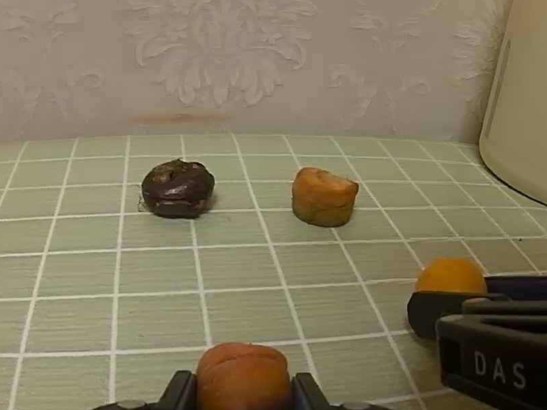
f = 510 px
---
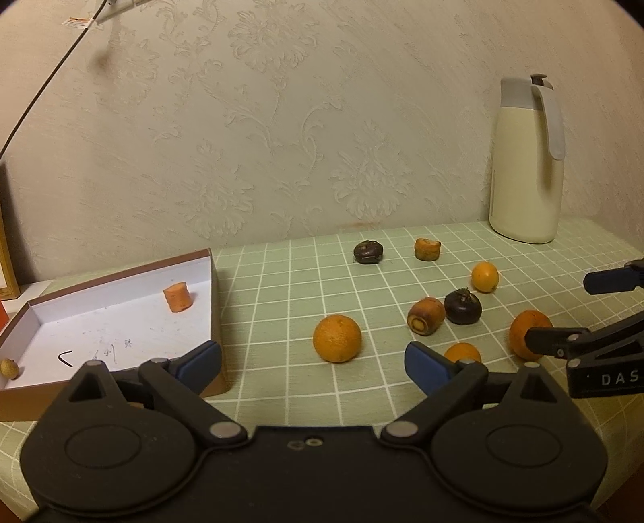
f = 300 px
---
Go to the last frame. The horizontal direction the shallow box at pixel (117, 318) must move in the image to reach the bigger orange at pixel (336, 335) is right.
